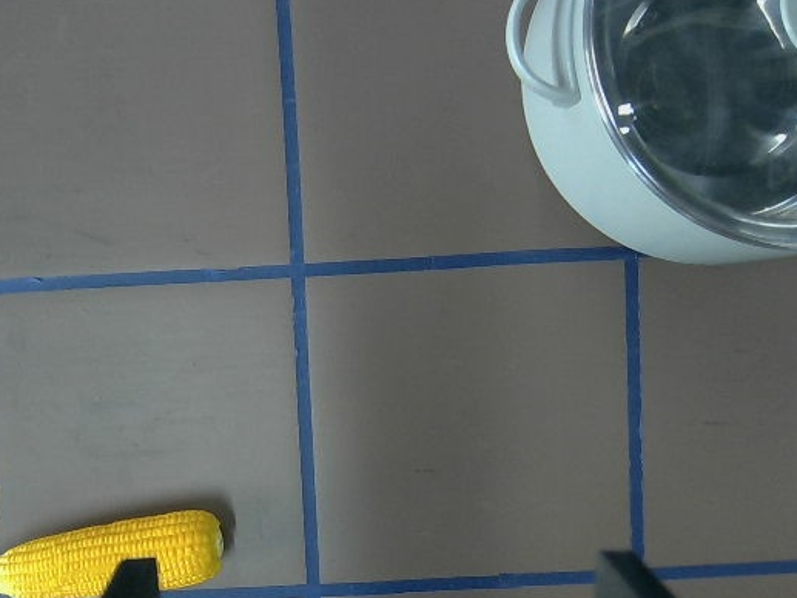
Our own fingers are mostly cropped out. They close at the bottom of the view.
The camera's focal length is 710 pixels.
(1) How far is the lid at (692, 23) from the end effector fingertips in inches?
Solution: about 17.7 in
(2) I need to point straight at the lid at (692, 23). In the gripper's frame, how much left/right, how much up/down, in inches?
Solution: 9.1 in right; 8.4 in up
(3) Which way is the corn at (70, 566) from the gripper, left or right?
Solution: left
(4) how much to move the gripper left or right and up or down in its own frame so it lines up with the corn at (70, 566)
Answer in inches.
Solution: 7.1 in left; 5.9 in down
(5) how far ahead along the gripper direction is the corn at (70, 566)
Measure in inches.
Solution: about 12.4 in
